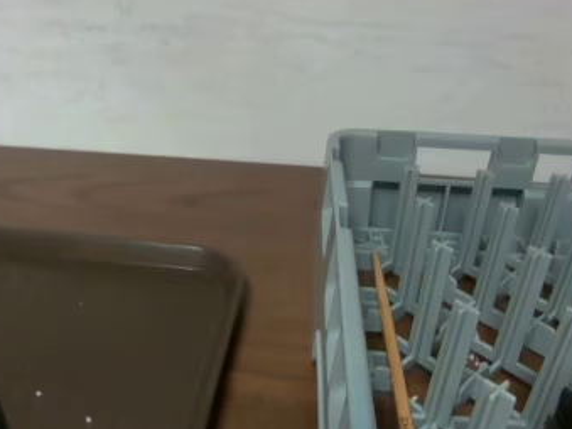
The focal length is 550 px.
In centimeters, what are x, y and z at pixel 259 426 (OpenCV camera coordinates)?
(-1.5, 11.8, 30.0)

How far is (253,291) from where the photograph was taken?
0.412m

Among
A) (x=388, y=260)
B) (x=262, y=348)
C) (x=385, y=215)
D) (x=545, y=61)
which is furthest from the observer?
(x=545, y=61)

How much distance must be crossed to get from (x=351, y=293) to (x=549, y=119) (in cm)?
43.4

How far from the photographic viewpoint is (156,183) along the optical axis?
568 millimetres

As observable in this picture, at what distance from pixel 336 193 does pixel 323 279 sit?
0.185 feet

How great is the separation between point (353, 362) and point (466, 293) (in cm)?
24.0

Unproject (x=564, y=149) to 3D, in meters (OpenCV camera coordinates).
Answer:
(0.213, -0.049, 0.428)

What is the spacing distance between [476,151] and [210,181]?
269mm

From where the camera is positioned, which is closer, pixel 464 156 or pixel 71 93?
pixel 464 156

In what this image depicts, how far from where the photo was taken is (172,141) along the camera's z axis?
621 mm

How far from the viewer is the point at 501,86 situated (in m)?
0.569

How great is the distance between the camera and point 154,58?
583mm

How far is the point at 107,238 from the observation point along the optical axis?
444mm

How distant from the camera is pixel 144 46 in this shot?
579mm

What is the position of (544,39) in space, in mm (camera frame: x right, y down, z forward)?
(252, -170, 548)

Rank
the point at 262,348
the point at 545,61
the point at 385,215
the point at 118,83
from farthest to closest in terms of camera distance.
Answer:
the point at 118,83, the point at 545,61, the point at 385,215, the point at 262,348

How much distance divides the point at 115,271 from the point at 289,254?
14.2 cm

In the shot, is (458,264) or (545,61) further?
(545,61)

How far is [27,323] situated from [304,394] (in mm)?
193

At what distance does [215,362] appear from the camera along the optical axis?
33.5cm

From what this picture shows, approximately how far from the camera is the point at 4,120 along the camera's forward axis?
0.626 m

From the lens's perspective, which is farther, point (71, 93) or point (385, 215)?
point (71, 93)
